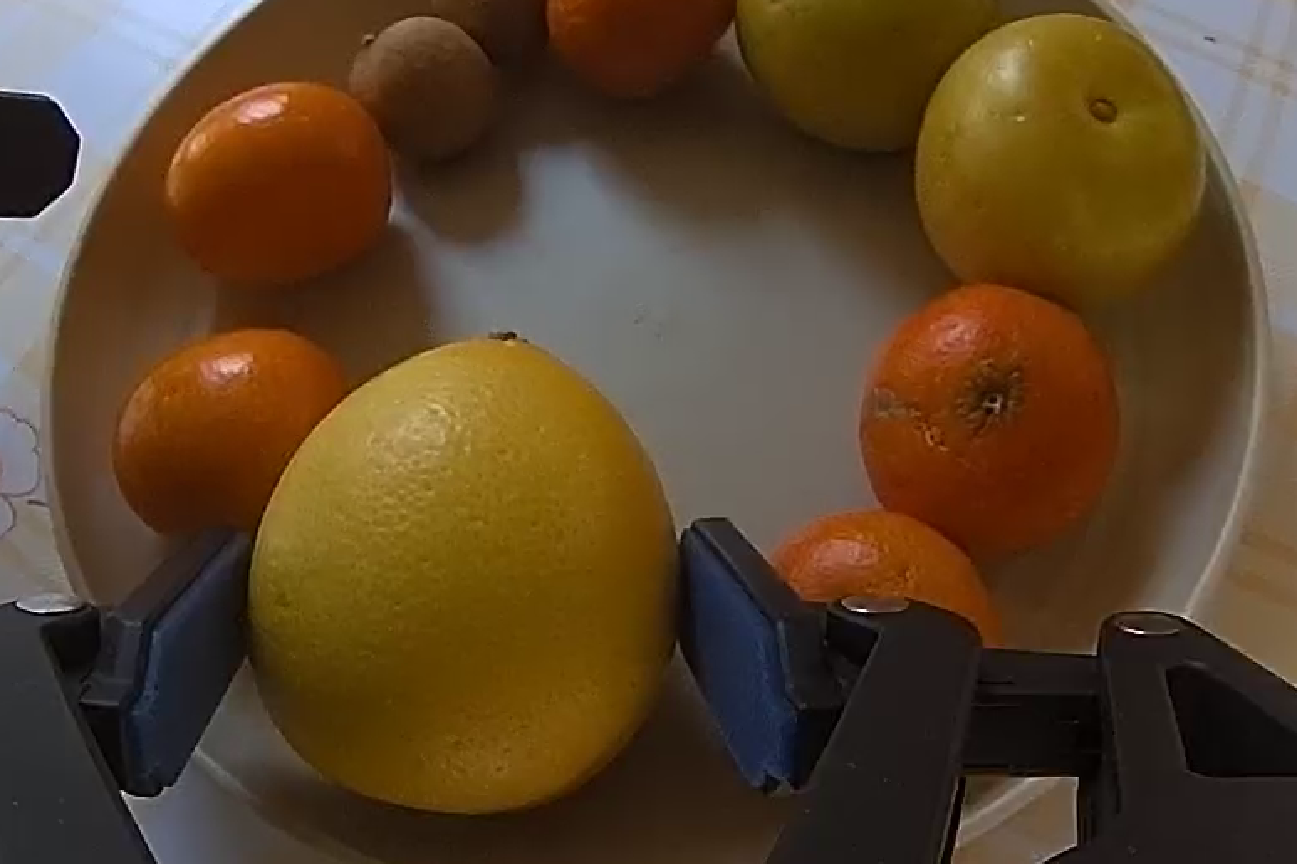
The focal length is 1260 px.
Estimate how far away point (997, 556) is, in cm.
16.0
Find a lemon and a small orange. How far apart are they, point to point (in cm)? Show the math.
Lemon: at (460, 559), depth ≈ 11.5 cm
Small orange: at (284, 173), depth ≈ 20.7 cm
Difference in the image plane ≈ 5.1 cm
Depth difference = 20.7 - 11.5 = 9.2 cm
Straight-line distance = sqrt(difference in the image plane^2 + depth difference^2) = sqrt(5.1^2 + 9.2^2) = 10.5 cm
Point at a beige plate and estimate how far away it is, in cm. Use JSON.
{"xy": [722, 270], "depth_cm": 21.2}
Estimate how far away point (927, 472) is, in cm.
15.9
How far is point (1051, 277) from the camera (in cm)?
16.9
